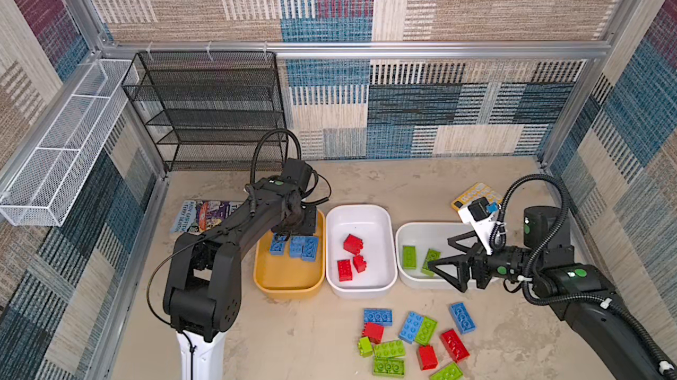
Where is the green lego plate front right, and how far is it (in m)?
(448, 376), 0.830 m
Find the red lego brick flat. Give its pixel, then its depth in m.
(345, 267), 0.979 m
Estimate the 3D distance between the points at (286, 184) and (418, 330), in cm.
43.9
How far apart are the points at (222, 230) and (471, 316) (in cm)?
61.7
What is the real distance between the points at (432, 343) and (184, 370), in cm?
51.9
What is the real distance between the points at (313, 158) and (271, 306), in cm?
50.8
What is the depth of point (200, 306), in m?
0.54
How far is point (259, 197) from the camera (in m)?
0.69
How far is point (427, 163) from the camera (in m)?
1.25
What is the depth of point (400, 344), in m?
0.88
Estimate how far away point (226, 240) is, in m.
0.57
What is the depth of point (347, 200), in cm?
115.4
